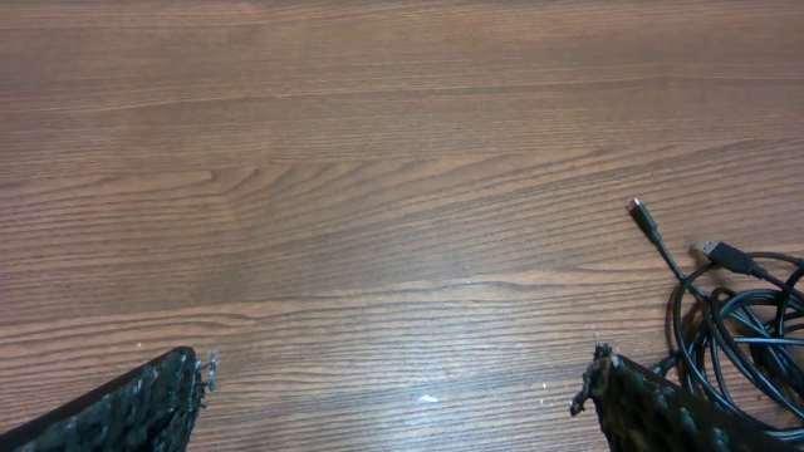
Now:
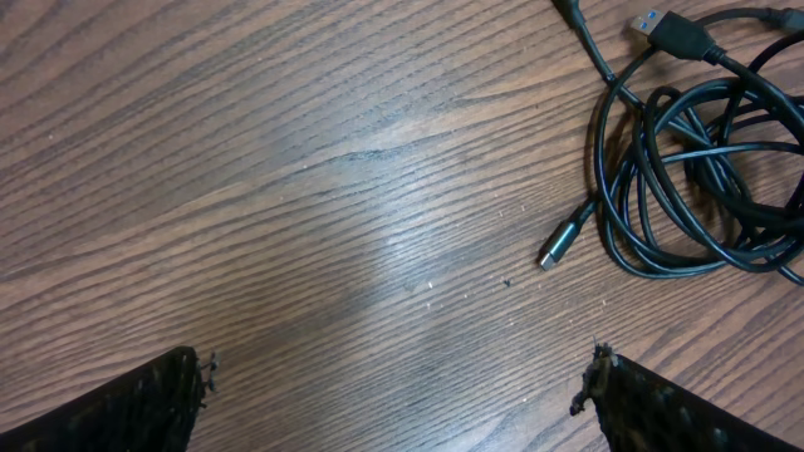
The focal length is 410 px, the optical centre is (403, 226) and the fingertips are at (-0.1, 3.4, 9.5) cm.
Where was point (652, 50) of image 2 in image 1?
[712, 265]
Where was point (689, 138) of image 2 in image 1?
[750, 329]
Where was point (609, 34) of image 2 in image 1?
[680, 251]
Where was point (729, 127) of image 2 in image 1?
[782, 328]
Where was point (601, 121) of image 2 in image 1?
[676, 303]
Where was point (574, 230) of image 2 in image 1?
[661, 371]
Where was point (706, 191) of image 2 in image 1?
[772, 372]
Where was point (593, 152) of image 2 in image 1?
[672, 323]
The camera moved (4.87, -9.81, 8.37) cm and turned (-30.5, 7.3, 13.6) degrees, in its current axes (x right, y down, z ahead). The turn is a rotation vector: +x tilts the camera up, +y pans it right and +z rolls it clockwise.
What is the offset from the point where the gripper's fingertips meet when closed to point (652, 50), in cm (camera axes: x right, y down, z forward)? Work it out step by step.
In image 1: (712, 265)
Lens distortion: small
Corrected for the turn = (712, 265) rotated by (30.5, -7.3, -13.6) degrees = (647, -34)
Disparity in y = -34 − 50 = -84 px
Pixels from centre = -34 − 226 = -260 px
Depth = (focal length × move down − pixels from centre × move ahead) ÷ disparity = (410 × (-9.81) − (-260) × 8.37) ÷ (-84) = (-4022.1 − (-2176.2)) ÷ (-84) = -1845.9 ÷ (-84) = 22.0 cm
Right of the camera ≈ 13.6 cm
Down from the camera ≈ -9.5 cm
From the fingertips = (right, down, depth) − fingertips = (13.6, -9.5, 22.0) − (-0.1, 3.4, 9.5) = (13.7, -12.9, 12.5) cm
Between the fingers? no
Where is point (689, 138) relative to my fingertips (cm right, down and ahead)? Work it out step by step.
In image 1: (750, 329)
Lens distortion: small
Corrected for the turn = (750, 329) rotated by (30.5, -7.3, -13.6) degrees = (674, 30)
Disparity in y = 30 − 138 = -108 px
Pixels from centre = 30 − 226 = -196 px
Depth = (focal length × move down − pixels from centre × move ahead) ÷ disparity = (410 × (-9.81) − (-196) × 8.37) ÷ (-108) = (-4022.1 − (-1640.52)) ÷ (-108) = -2381.58 ÷ (-108) = 22.1 cm
Right of the camera ≈ 15.6 cm
Down from the camera ≈ -4.8 cm
From the fingertips = (right, down, depth) − fingertips = (15.6, -4.8, 22.1) − (-0.1, 3.4, 9.5) = (15.7, -8.2, 12.6) cm
Between the fingers? no
